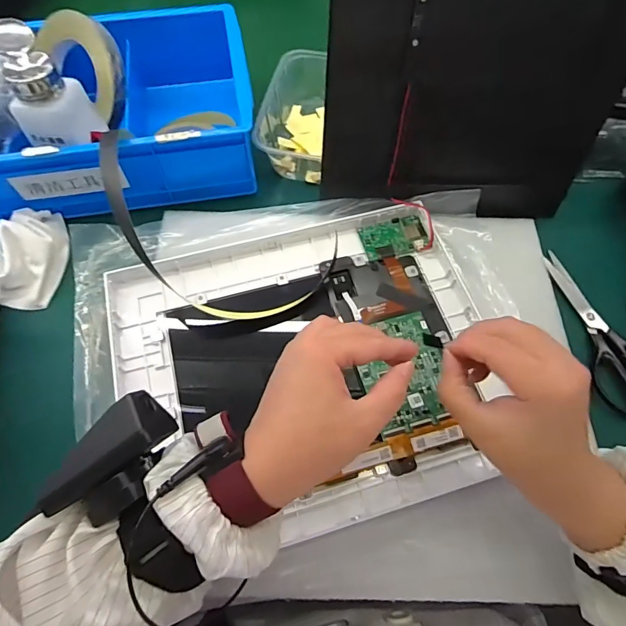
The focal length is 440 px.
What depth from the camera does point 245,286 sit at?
0.400 meters

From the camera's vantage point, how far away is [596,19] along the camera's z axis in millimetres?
321

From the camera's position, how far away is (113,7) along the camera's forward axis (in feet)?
2.481

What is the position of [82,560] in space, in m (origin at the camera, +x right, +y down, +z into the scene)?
(-0.109, 0.117, 0.207)

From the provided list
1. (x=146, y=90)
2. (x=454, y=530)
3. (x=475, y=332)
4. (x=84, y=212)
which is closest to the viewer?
(x=475, y=332)

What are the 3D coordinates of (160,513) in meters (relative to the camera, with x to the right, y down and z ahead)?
(-0.069, 0.091, 0.198)

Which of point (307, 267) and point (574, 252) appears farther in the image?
point (574, 252)

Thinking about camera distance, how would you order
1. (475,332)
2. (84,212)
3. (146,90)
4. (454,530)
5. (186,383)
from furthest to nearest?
(146,90) → (84,212) → (186,383) → (454,530) → (475,332)

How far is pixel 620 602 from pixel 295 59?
1.802ft

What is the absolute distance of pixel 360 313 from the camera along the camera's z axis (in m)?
0.378

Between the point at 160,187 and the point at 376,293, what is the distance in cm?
23.9

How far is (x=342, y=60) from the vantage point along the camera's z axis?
334 mm

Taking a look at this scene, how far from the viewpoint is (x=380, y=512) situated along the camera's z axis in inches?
12.38

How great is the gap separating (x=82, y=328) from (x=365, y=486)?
0.898 ft

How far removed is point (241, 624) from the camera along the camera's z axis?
40.7 cm

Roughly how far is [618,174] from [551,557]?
39.9cm

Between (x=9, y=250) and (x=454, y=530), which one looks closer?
(x=454, y=530)

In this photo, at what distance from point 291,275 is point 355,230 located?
0.263ft

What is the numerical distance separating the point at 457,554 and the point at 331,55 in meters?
0.377

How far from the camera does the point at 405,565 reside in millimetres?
306

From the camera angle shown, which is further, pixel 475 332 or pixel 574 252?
pixel 574 252

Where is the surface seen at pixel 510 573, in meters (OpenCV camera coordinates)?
(0.136, 0.180, 0.301)

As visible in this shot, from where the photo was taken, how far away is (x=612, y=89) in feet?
1.185
